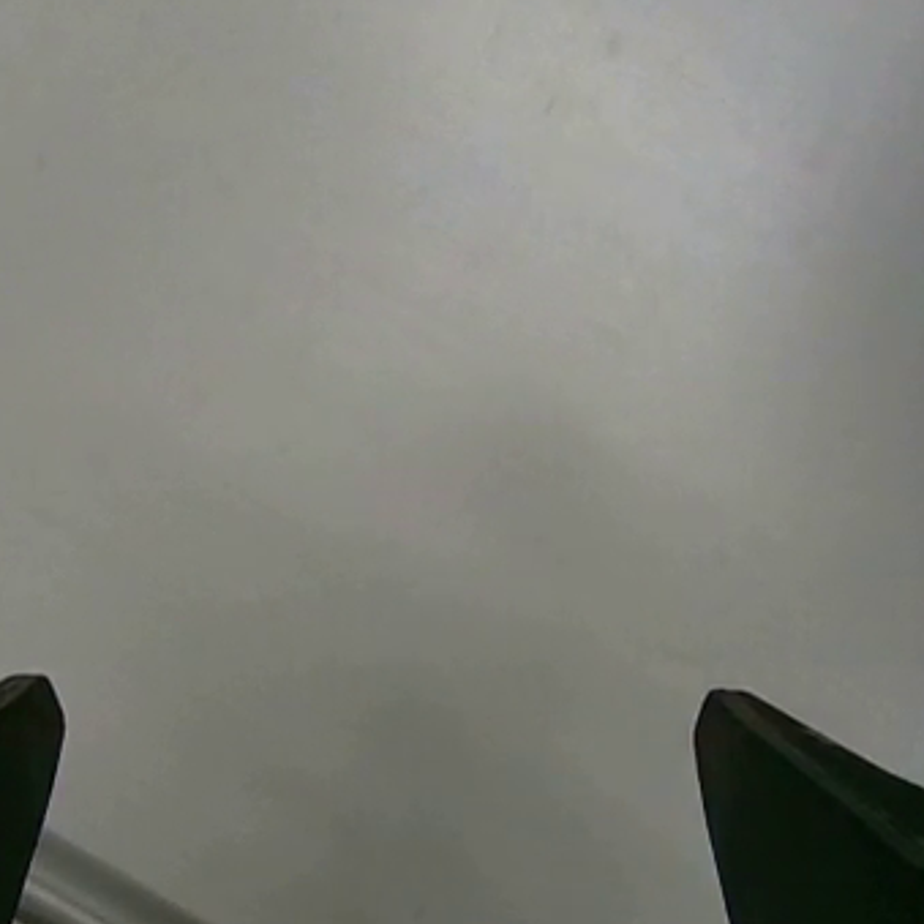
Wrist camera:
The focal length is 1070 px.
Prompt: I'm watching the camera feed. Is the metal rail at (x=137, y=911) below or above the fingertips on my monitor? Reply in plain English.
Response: In the picture, the metal rail at (x=137, y=911) is below the fingertips.

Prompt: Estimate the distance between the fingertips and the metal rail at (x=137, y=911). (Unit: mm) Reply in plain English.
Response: From the fingertips, the distance to the metal rail at (x=137, y=911) comes to 241 mm.

